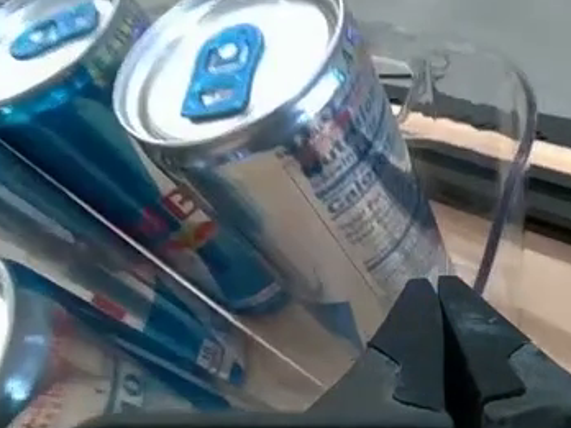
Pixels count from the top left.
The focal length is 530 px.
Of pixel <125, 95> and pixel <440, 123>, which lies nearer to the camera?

Pixel <125, 95> is the nearer one.

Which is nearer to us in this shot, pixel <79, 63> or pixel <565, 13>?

Looks like pixel <79, 63>.

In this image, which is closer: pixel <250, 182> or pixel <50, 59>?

Pixel <250, 182> is the nearer one.

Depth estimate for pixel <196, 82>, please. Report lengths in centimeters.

It's 10.9 centimeters away.

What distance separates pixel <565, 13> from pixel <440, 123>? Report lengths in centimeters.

Around 143.6 centimeters.

